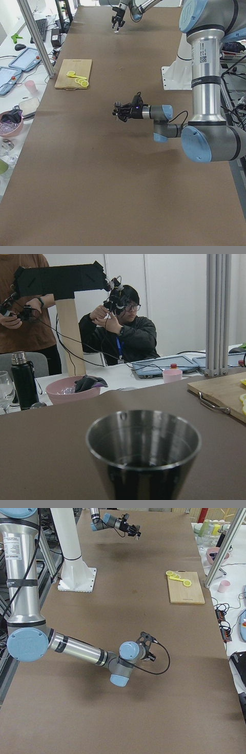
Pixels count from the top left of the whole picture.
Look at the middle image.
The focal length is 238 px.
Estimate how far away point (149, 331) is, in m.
1.61
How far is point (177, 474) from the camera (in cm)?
8.6
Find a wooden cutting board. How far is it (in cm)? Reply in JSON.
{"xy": [221, 394], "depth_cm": 59.4}
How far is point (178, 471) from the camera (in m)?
0.09
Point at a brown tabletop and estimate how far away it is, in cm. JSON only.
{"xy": [32, 449], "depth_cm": 47.7}
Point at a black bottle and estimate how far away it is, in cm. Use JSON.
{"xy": [22, 379], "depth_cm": 83.4}
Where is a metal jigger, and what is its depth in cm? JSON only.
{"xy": [144, 451], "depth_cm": 12.4}
